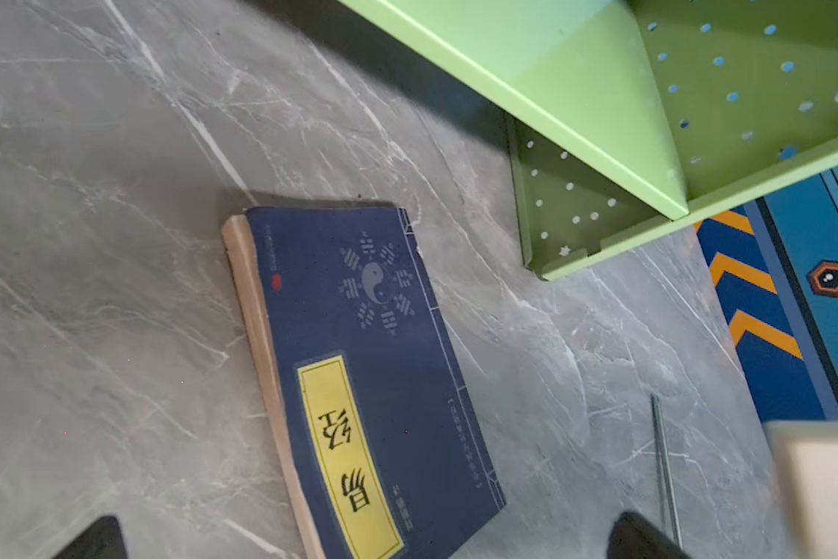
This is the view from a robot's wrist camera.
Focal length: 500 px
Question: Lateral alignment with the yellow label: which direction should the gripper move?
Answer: left

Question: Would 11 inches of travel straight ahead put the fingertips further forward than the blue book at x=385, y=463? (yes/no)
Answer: Yes.

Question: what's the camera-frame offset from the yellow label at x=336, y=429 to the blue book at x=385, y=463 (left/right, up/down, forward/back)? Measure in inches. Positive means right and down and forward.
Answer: [1.0, 0.8, 0.4]

